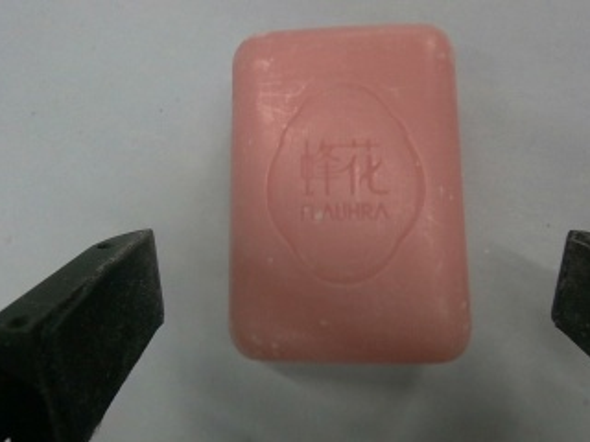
what depth is the surface at <461, 104> at
Answer in centimetres. Just the number. 11
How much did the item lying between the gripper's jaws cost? The photo doesn't show its price, so I can't tell.
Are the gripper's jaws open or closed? The gripper's jaws are open.
i need the depth for the pink soap bar seen at <349, 194>
Answer in centimetres. Just the number. 8
Is the surface at <541, 41> more remote from the camera than the surface at <424, 262>? yes
From where this photo was taken, how far away is the surface at <124, 161> (centimetres)? Just the number. 13
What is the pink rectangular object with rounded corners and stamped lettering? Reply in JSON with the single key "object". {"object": "bar of soap"}
